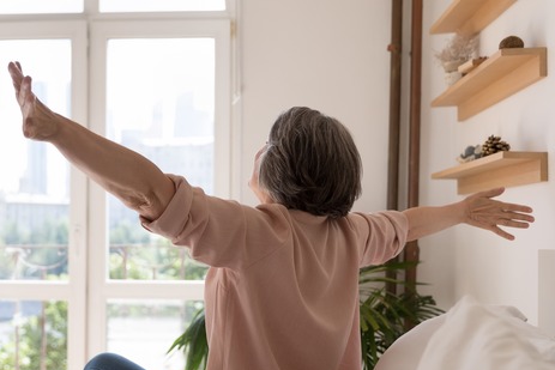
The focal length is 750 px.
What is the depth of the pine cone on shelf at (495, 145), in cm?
215.6
